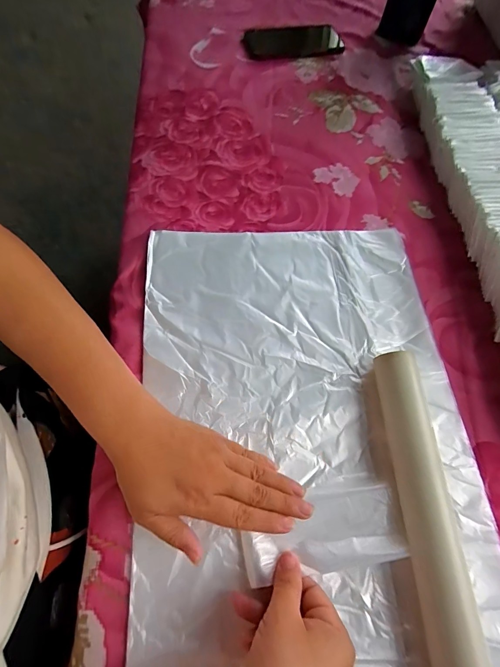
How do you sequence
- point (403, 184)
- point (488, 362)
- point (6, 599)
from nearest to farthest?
point (6, 599), point (488, 362), point (403, 184)

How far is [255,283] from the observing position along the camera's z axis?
37.7 centimetres

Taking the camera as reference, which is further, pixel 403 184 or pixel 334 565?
pixel 403 184

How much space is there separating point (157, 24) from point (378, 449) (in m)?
0.69

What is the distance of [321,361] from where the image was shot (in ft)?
1.13

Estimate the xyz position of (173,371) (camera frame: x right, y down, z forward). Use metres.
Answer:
(-0.076, 0.038, 0.330)

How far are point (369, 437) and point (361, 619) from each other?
140 mm

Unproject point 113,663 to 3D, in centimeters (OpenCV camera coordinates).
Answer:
(-10.0, 24.2, 24.3)

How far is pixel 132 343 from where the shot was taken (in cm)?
34.3

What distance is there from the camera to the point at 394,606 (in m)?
0.26

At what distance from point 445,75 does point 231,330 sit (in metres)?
0.49

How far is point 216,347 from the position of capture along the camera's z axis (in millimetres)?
345

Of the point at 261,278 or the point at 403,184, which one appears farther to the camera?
the point at 403,184

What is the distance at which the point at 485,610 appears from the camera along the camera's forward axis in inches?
10.52

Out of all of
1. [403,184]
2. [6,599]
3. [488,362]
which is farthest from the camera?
[403,184]

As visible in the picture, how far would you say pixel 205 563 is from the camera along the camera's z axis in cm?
26.9

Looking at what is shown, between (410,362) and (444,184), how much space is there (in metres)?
0.29

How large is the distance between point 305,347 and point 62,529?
28.3 centimetres

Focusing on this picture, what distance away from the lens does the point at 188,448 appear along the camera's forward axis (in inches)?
9.89

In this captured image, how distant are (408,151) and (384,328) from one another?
11.33 inches

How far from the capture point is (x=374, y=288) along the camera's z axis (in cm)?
38.5

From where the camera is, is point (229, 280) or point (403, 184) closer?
point (229, 280)

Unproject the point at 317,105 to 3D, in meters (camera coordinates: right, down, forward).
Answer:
(0.102, -0.345, 0.502)
